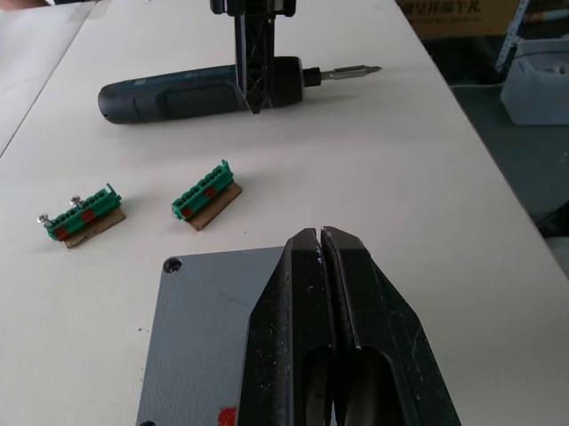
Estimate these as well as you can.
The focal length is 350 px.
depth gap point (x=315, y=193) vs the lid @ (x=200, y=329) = 11.1 centimetres.
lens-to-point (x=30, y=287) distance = 21.9 centimetres.
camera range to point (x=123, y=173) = 27.3 centimetres.
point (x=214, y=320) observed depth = 13.3 centimetres.
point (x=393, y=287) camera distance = 6.9 centimetres.
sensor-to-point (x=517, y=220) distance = 21.4 centimetres.
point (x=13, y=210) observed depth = 26.1 centimetres.
